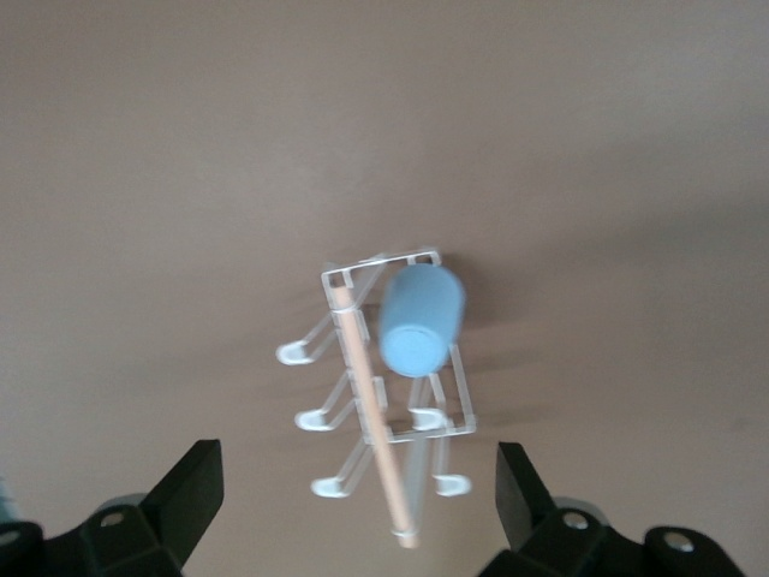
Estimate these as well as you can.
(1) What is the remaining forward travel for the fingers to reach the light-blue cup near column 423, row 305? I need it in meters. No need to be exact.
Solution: 0.24 m
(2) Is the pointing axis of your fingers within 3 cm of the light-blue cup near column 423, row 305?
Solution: Nope
